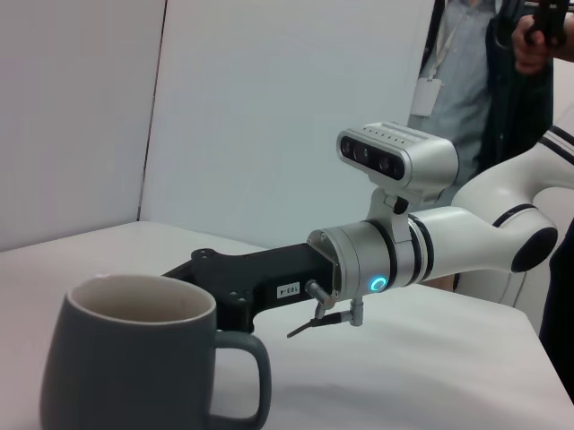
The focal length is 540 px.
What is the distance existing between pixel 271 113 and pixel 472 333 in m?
0.444

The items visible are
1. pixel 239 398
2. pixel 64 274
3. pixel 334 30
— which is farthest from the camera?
pixel 334 30

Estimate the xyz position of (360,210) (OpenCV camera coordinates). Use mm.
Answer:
(124, -10, 856)

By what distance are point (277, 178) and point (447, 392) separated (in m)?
0.474

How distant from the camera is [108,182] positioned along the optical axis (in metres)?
0.821

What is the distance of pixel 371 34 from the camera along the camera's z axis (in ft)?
2.681

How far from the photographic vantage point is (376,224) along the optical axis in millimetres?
435

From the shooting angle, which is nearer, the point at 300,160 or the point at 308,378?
the point at 308,378

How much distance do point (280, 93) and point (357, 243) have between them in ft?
1.625

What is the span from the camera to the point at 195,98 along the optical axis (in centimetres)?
89.0

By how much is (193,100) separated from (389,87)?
31.3 cm

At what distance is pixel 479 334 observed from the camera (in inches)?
25.75

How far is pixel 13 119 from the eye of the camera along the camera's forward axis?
616 mm

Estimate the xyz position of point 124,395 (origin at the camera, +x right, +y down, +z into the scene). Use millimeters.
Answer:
(-73, 83, 255)

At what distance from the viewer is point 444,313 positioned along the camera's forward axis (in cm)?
71.2

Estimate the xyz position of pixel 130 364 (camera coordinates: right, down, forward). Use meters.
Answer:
(-0.070, 0.068, 0.255)

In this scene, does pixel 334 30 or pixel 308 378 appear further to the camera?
pixel 334 30

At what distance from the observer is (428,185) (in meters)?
0.380

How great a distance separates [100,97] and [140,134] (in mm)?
124

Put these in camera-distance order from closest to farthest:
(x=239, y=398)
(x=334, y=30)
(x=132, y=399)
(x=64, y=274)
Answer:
(x=132, y=399) → (x=239, y=398) → (x=64, y=274) → (x=334, y=30)

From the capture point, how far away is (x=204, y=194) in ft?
2.978

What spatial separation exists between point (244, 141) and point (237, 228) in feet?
0.476

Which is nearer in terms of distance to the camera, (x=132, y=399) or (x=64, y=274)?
(x=132, y=399)
